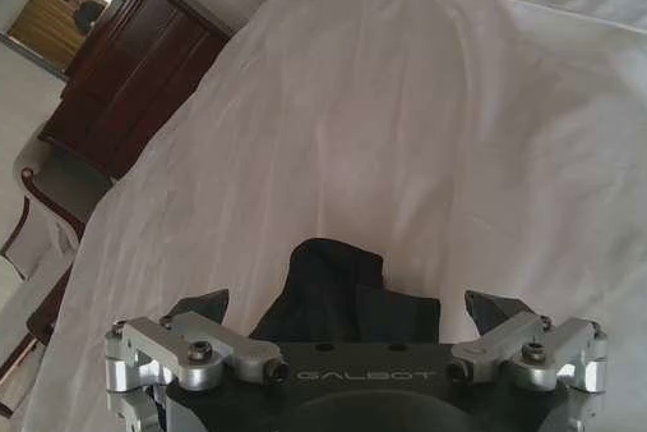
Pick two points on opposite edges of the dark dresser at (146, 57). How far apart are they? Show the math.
Actual size ≈ 112.9 cm
Opposite edges: (71, 150), (190, 4)
Size in the image = sqrt((190 - 71)^2 + (150 - 4)^2) = 188 px
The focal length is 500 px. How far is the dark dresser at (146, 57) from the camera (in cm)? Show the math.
Distance = focal length * actual size / size in the image = 500 * 112.9 / 188 = 300.3 cm
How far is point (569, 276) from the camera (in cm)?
30.8
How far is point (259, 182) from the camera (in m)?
0.759
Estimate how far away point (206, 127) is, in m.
1.144
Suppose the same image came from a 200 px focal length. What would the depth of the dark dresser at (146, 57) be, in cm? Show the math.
Distance = focal length * actual size / size in the image = 200 * 112.9 / 188 = 120.1 cm
